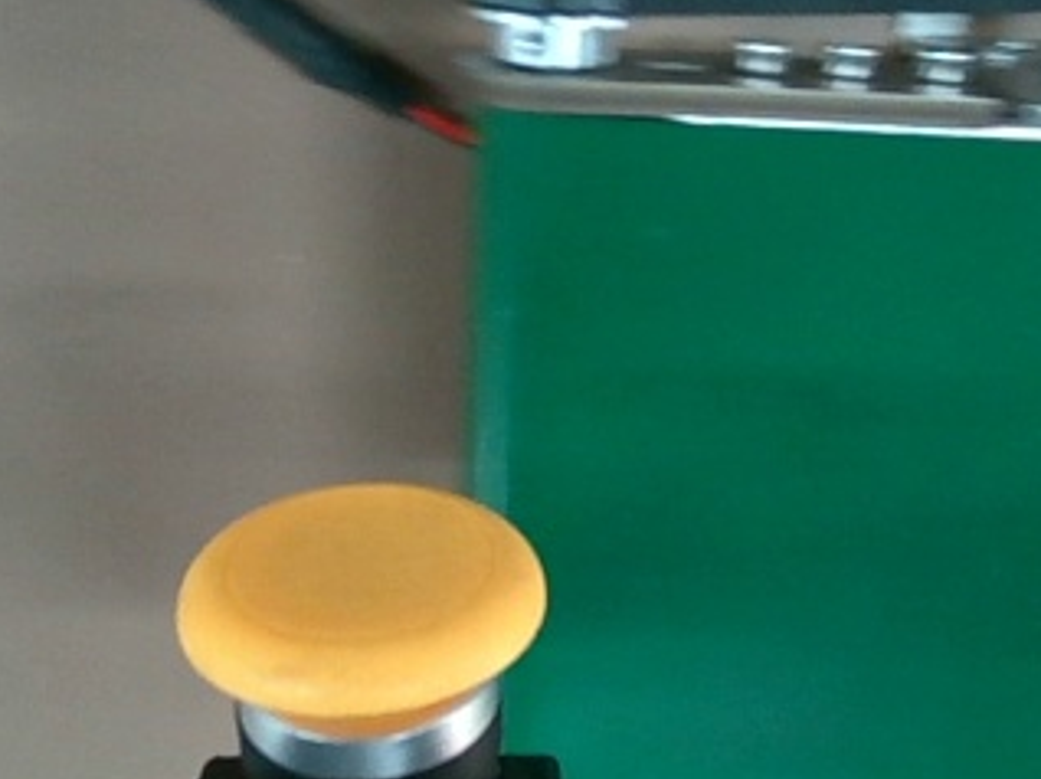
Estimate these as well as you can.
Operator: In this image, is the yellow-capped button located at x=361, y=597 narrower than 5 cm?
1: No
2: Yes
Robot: 2: Yes
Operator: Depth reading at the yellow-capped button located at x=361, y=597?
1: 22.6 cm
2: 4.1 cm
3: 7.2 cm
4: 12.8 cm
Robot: 4: 12.8 cm
